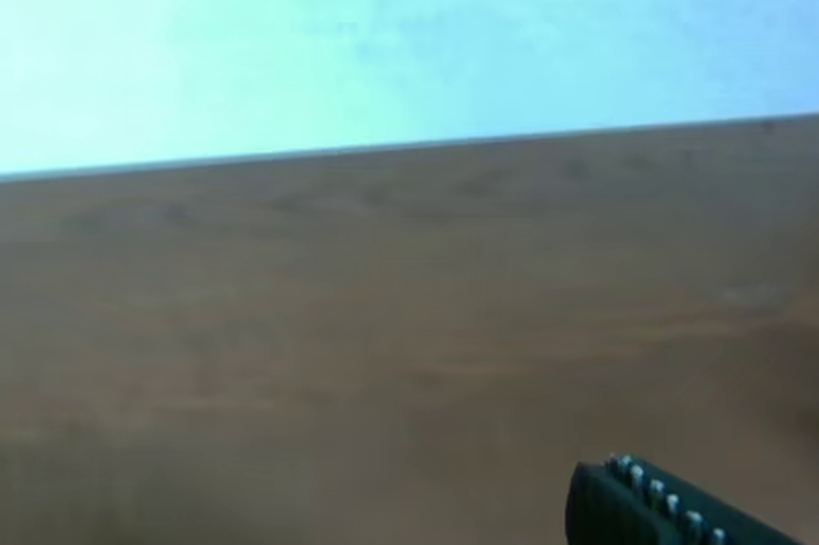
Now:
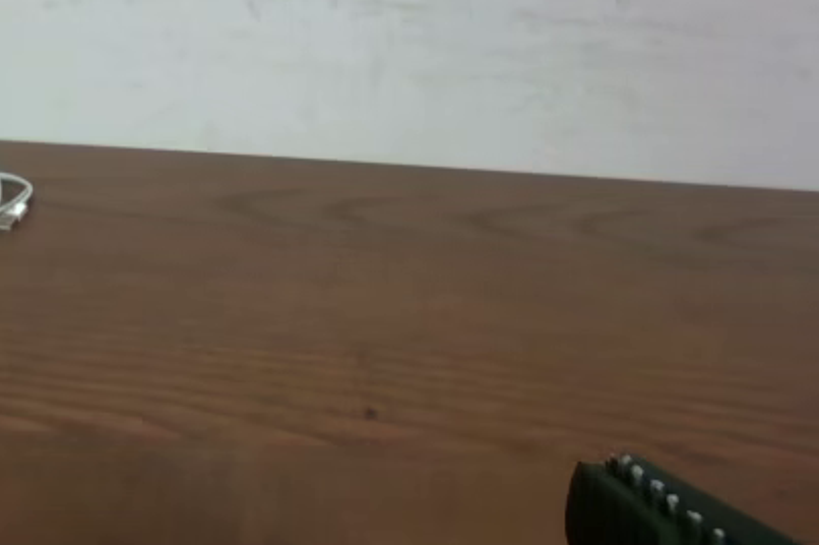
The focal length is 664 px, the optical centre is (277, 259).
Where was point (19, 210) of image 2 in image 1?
out of view
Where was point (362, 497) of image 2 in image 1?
[202, 451]
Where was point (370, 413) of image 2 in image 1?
[206, 388]
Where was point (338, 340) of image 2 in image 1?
[179, 333]
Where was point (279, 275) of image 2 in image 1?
[129, 284]
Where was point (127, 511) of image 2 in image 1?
[34, 497]
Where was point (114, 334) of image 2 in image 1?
[1, 361]
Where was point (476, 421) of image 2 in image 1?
[282, 379]
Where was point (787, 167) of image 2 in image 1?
[529, 117]
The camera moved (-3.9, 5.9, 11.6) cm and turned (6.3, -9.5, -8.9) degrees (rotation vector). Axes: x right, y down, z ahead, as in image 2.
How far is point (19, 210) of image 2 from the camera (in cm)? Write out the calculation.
In image 1: out of view, so can't triangulate
Depth ~ 48.6 cm
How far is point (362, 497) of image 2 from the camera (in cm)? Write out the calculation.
In image 1: (202, 451)
Lens distortion: small
Corrected for the turn = (202, 451) rotated by (-6.3, 9.5, 8.9) degrees = (276, 525)
Parallax in x = 276 - 362 = -86 px
Pixels from centre = 276 - 277 = -1 px
Depth = (focal length * move right - pixels from centre * move ahead) / parallax = (664 * (-3.9) - (-1) * 11.6) / (-86) = (-2589.6 - (-11.6)) / (-86) = -2578 / (-86) = 30.0 cm
